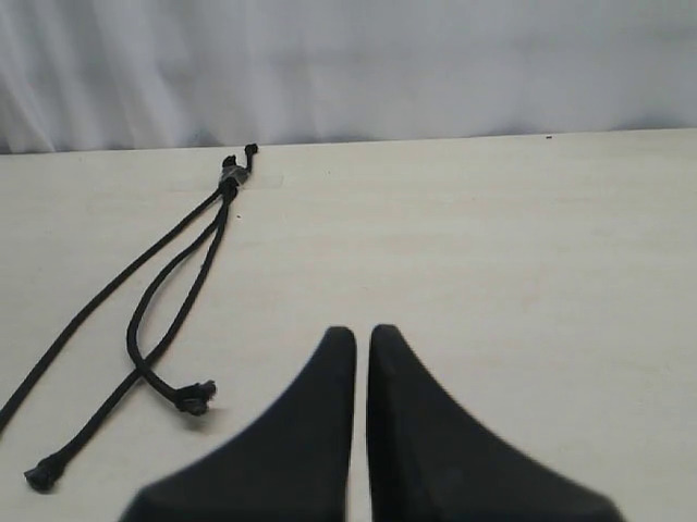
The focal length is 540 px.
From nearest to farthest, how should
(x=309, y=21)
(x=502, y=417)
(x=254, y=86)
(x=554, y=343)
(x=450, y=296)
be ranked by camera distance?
(x=502, y=417) → (x=554, y=343) → (x=450, y=296) → (x=309, y=21) → (x=254, y=86)

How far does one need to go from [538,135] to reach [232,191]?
0.396 meters

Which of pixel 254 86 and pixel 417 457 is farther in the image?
pixel 254 86

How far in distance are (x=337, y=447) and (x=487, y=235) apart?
1.506 feet

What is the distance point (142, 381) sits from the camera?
1.278ft

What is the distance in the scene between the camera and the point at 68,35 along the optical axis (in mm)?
707

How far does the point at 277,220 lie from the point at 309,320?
0.561 feet

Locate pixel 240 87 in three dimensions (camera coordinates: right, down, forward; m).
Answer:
(-0.143, -0.203, 0.718)

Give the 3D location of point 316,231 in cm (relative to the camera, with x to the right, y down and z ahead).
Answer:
(-3.1, -0.9, 54.2)

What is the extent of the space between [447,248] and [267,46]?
0.369 meters

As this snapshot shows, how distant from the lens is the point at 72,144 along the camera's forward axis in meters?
0.798

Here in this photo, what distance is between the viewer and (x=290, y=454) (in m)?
0.067

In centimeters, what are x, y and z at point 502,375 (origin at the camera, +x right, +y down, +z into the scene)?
(10.4, 9.1, 36.2)

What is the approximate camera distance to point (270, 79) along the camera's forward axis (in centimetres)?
70.6

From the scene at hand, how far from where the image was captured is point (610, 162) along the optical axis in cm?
61.1

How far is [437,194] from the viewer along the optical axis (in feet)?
1.919

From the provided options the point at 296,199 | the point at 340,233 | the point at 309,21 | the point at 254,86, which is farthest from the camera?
the point at 254,86

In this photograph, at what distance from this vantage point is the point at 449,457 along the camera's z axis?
0.067 m

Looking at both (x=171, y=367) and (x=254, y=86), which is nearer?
(x=171, y=367)

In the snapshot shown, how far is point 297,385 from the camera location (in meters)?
0.088

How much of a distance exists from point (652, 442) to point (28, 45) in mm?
817

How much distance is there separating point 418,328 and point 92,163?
1.850 ft

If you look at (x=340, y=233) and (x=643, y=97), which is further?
(x=643, y=97)
